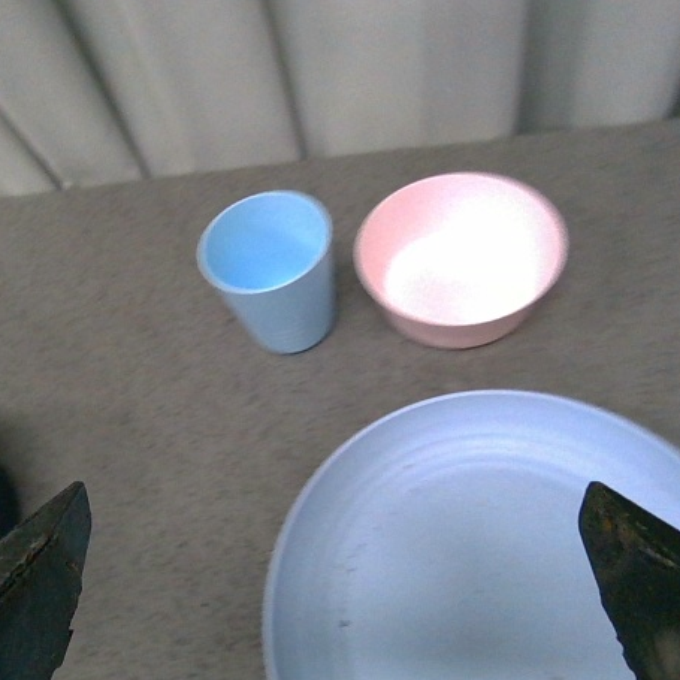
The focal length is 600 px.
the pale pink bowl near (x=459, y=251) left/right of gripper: right
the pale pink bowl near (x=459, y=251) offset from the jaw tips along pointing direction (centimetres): 30.8
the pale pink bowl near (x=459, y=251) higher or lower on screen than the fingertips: higher
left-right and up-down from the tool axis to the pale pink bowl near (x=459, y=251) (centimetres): right by 11.6 and down by 6.5
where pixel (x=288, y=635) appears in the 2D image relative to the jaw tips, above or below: below
